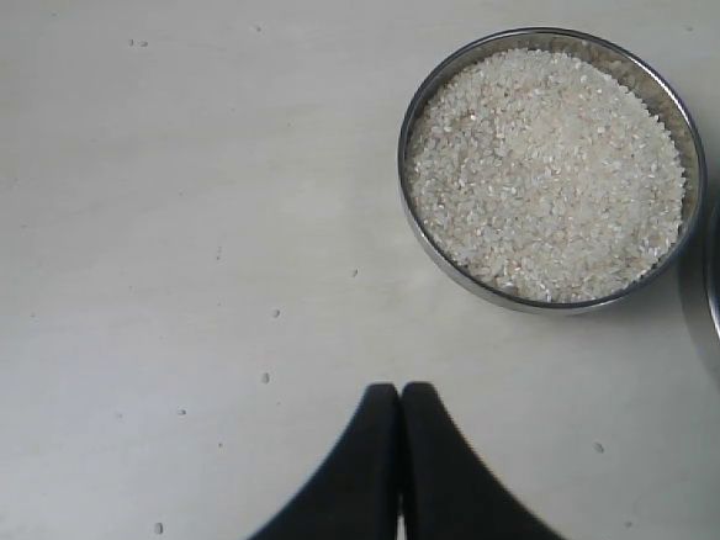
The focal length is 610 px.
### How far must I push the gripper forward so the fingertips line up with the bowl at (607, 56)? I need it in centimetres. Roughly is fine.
21

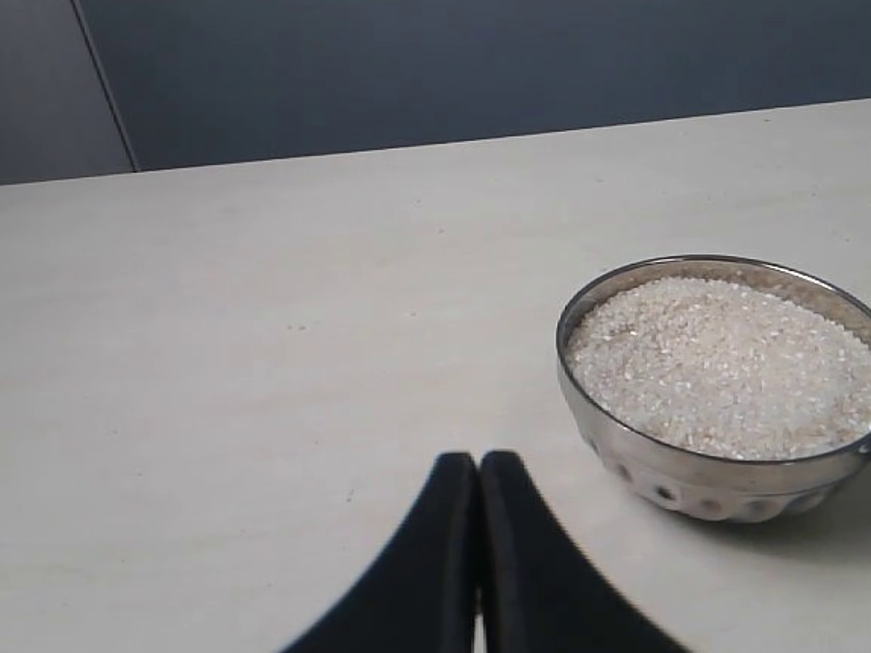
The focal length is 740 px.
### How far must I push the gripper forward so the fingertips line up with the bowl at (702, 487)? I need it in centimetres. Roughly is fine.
13

